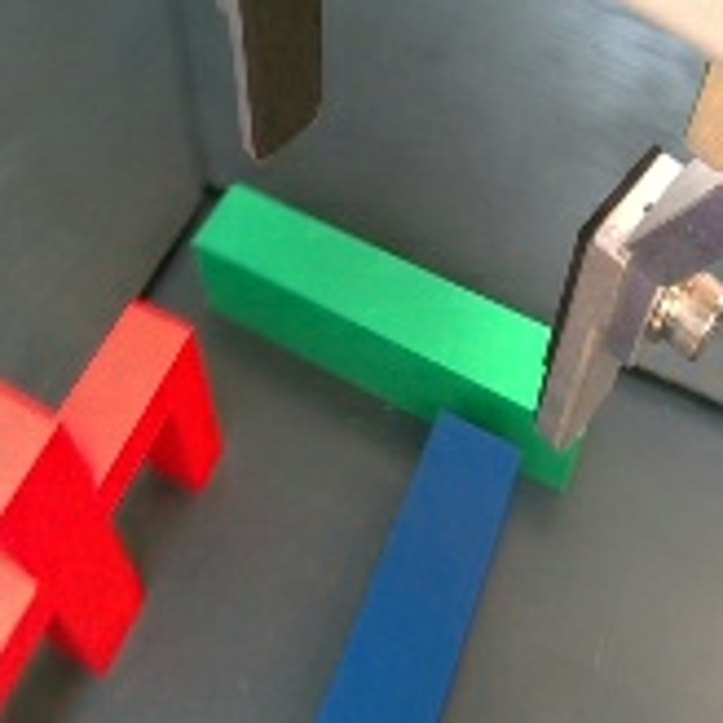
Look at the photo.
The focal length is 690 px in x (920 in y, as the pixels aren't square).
Operator: Tell me how far into the scene pixel 487,99 sits, measured from the camera. (Unit: metres) Return JSON.
Robot: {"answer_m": 0.355}
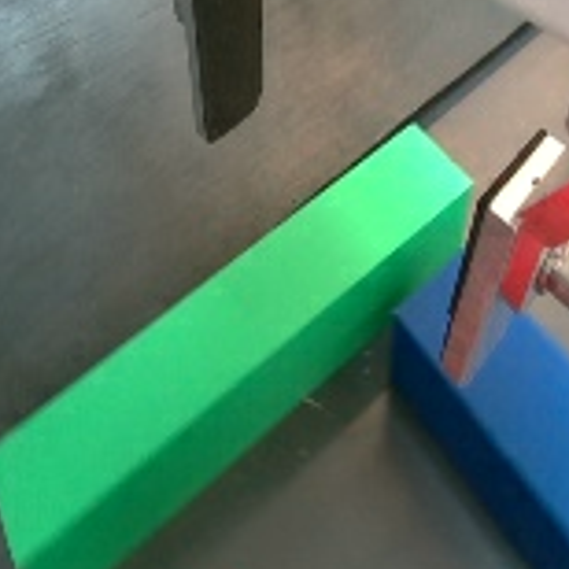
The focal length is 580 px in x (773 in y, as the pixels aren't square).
Operator: Tell me how far into the scene pixel 415,94 sits, measured from the camera. (Unit: metres) Return JSON.
Robot: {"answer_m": 0.302}
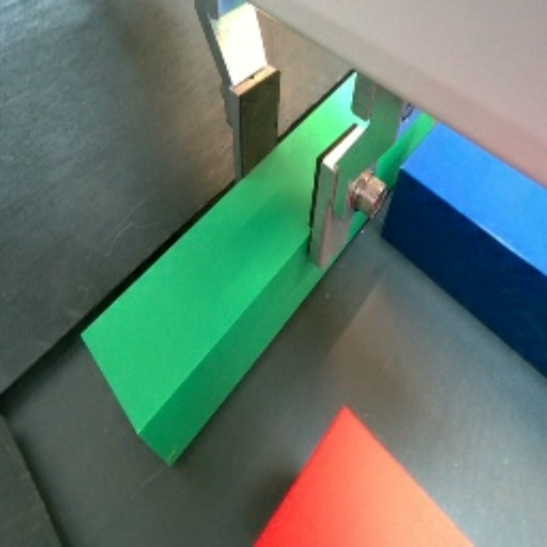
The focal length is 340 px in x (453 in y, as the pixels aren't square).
Operator: Tell me how far into the scene pixel 340,263 sits, measured from the camera. (Unit: metres) Return JSON.
Robot: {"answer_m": 0.176}
